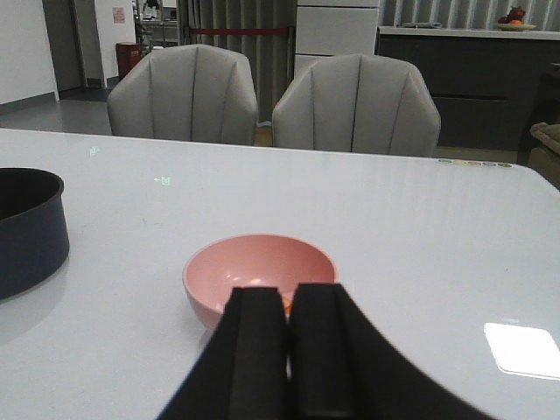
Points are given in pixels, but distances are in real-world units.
distance from point [444, 256] to point [129, 154]: 629 millimetres
true distance point [201, 170] to point [325, 60]: 707 millimetres
sensor-to-point [129, 154] distance: 873 millimetres
point [206, 290] range from camera: 414 millimetres
further back: point [444, 256] or point [201, 170]: point [201, 170]
